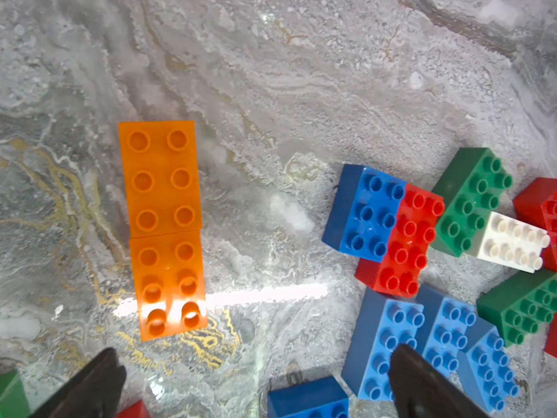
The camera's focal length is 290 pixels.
**Which sideways move, left or right, gets the gripper away from the blue brick at pixel (361,223)?
1: right 2: left**
2

**With respect to the blue brick at pixel (361,223), what is the relative position of the orange brick at pixel (159,148) along the camera's left/right, up/down and forward/back axes?
1: right: 4.0in; up: 1.3in; back: 1.4in 2: left: 4.0in; down: 1.3in; back: 1.4in 3: left: 4.0in; up: 1.3in; back: 1.4in 4: right: 4.0in; down: 1.3in; back: 1.4in**
3

